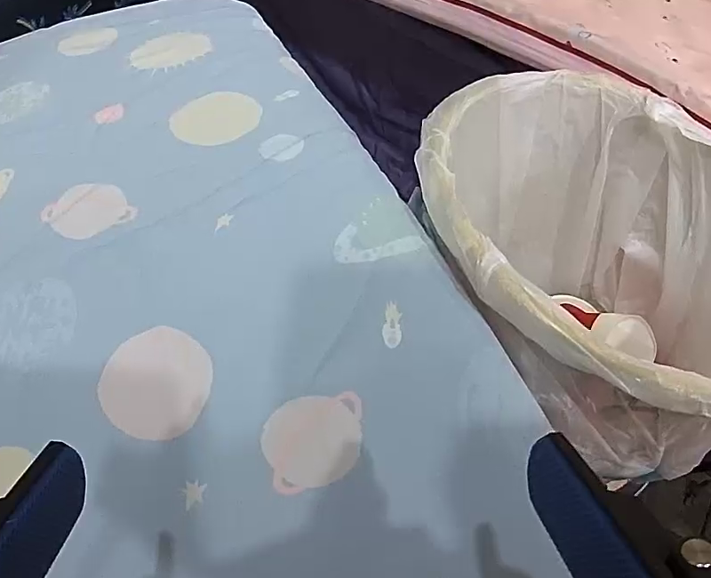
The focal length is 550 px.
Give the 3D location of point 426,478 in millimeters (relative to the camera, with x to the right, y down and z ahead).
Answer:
(25, 66, 182)

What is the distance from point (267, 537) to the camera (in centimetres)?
16.5

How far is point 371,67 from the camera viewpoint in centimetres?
66.5

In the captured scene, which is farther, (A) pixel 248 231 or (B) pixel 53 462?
(A) pixel 248 231

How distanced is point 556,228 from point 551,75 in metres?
0.14

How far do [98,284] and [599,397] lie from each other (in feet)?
0.75

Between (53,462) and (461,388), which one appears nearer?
(53,462)

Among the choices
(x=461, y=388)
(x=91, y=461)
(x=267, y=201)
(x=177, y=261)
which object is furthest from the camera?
(x=267, y=201)

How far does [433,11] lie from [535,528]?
381mm

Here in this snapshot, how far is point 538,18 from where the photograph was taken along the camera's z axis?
1.175 feet

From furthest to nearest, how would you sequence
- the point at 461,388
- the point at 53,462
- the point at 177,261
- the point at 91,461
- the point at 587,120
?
the point at 587,120, the point at 177,261, the point at 461,388, the point at 91,461, the point at 53,462

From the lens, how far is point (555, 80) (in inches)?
13.27

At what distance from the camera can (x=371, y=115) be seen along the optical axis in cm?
72.2

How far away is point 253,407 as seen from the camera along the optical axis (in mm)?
194

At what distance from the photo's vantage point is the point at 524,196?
1.328 ft

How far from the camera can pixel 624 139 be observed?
351 mm

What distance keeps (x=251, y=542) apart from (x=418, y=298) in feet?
0.39

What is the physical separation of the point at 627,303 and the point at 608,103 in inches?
6.65

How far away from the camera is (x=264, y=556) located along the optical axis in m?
0.16

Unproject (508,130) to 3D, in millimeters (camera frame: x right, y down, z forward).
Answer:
(106, -107, 352)

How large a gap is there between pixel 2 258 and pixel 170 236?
0.291 feet

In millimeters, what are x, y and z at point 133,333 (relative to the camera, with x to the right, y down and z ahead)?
(-90, 18, 209)

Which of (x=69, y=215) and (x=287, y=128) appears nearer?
(x=69, y=215)
